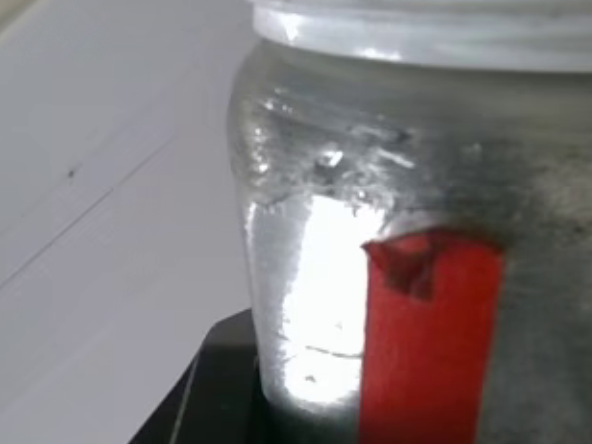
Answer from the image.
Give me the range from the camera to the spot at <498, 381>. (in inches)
2.3 in
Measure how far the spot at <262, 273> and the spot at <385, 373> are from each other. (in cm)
1.5 cm
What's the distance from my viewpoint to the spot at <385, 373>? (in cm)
6.0 cm
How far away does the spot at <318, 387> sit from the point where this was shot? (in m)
0.064 m
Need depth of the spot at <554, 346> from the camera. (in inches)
2.3 in
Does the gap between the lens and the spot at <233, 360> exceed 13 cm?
no
